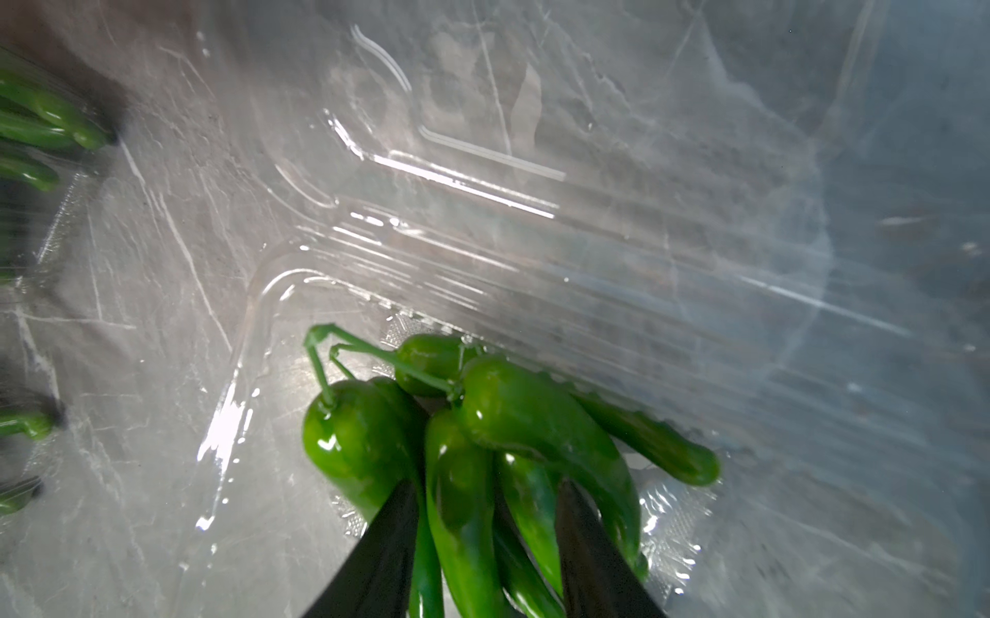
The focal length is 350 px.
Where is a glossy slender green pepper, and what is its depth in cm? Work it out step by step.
Pixel: (459, 462)
Edges: (429, 518), (493, 511)
Span in the image = sqrt((493 - 429)^2 + (518 - 511)^2) = 64 px
Physical span: about 1.9 cm
Depth = focal length * physical span / span in the image = 350 * 1.9 / 64 = 10.4 cm
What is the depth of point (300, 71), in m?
0.148
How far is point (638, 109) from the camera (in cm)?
12.7
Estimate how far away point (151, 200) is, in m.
0.163
